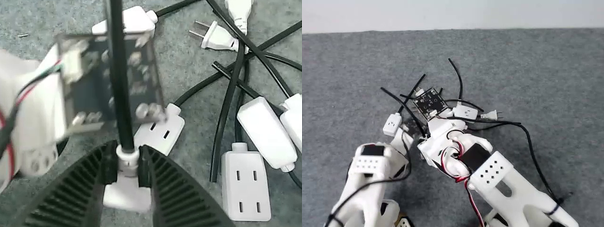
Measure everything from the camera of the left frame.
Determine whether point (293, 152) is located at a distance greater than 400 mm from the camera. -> no
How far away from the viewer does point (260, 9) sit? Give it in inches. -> around 9.7 in
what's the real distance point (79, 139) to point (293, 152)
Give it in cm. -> around 16.5 cm
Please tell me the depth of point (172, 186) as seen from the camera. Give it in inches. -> around 4.0 in
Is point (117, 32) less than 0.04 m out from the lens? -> no
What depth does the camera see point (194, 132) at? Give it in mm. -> around 226 mm
